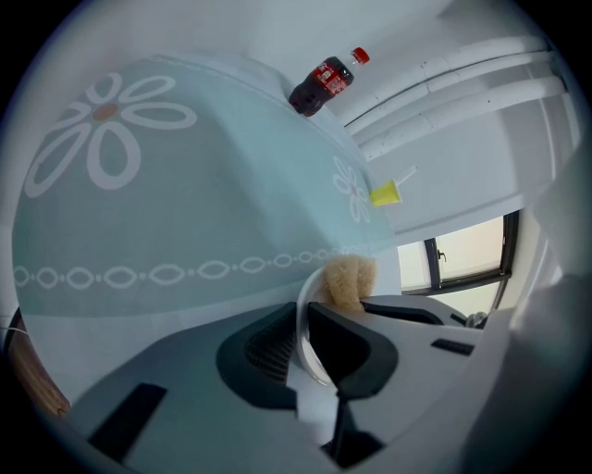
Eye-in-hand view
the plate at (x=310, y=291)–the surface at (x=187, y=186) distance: 12 cm
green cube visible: no
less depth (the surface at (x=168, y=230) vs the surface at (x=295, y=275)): the surface at (x=168, y=230)
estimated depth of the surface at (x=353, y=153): 38 cm
